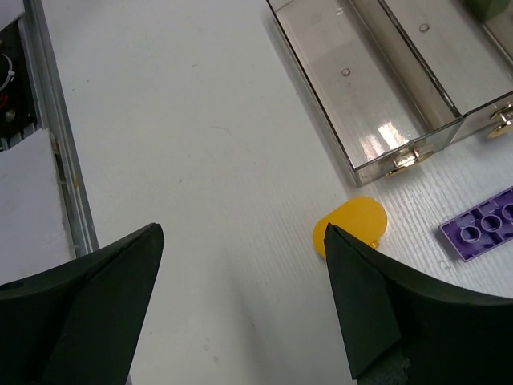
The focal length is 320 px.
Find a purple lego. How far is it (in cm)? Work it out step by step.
Position in the image: (483, 228)
Edges: (475, 206), (496, 246)
Apparent size = √((496 − 475)² + (246 − 206)²) = 45 px
True size ≈ 3.2 cm
Depth = focal length × true size ÷ apparent size = 320 × 3.2 ÷ 45 = 22.8 cm
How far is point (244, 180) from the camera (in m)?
0.330
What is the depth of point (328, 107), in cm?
31.1
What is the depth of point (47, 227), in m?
0.415
